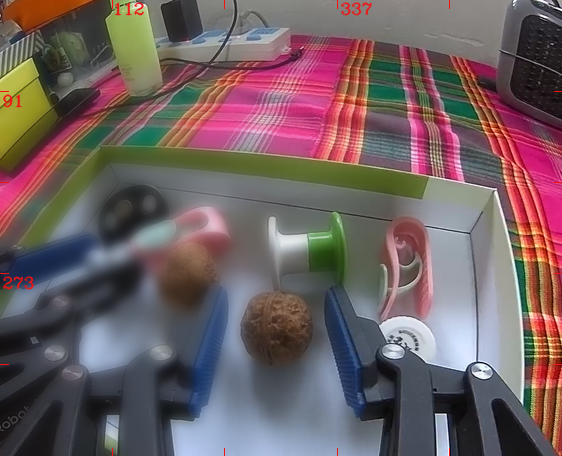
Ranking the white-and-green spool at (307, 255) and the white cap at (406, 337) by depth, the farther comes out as the white-and-green spool.
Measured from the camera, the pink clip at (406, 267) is 12.5 centimetres away.
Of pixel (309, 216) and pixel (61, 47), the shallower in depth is pixel (309, 216).
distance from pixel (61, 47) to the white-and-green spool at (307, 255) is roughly 57.8 centimetres
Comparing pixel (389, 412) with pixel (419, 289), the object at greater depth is pixel (419, 289).
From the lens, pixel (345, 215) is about 16.3 centimetres away.
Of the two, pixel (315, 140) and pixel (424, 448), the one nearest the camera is pixel (424, 448).
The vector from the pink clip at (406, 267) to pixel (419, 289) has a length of 1.2 centimetres.
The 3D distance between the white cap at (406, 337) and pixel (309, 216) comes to 8.5 centimetres.
